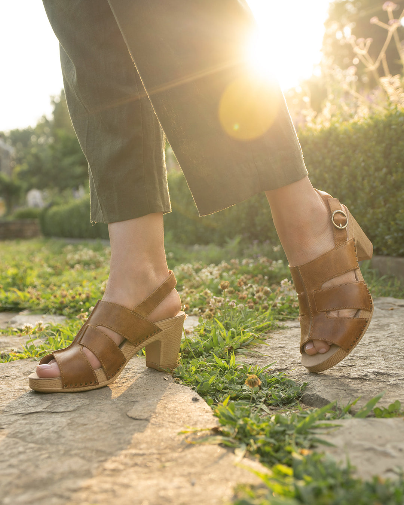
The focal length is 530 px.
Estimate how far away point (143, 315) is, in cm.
78.1
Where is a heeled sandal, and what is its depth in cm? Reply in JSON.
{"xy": [335, 294], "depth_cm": 73.8}
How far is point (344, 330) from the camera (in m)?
0.727
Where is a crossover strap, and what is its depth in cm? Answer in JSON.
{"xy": [122, 322], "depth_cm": 76.5}
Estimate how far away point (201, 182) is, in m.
0.715
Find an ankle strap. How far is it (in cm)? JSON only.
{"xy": [156, 296], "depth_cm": 79.7}
